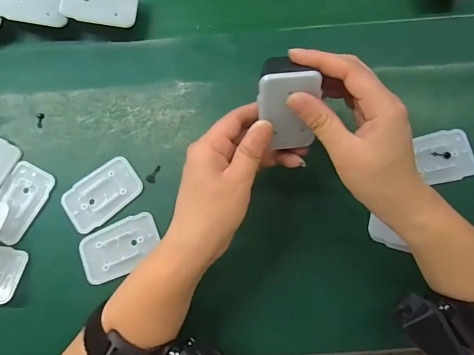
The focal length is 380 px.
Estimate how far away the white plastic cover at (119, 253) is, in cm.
34.1
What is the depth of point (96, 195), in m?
0.351
